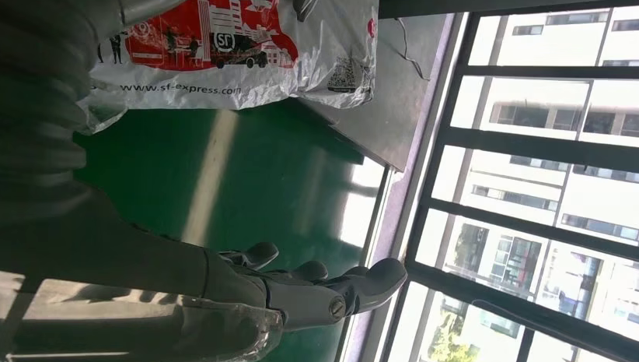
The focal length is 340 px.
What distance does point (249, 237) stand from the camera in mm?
474

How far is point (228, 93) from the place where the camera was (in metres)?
0.219

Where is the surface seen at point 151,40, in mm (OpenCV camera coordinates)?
(-93, -78, 184)

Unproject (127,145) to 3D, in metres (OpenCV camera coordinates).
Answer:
(-0.183, -0.034, 0.314)

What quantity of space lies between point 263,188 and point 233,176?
0.196 feet

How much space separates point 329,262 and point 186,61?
53.6cm

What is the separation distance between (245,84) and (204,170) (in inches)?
7.83

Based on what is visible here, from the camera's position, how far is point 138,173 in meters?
0.329

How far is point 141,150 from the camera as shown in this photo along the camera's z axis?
327 mm

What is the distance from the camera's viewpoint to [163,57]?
0.191 meters

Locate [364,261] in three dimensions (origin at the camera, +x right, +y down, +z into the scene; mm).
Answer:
(105, 189, 788)

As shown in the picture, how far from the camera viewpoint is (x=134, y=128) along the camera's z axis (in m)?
0.317

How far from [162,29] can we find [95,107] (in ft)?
0.204

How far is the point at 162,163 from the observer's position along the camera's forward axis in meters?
0.347

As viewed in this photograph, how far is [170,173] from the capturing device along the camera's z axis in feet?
1.170

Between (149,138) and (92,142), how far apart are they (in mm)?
51

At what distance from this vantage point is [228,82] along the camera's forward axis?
0.703ft

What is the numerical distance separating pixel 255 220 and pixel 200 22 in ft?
1.055
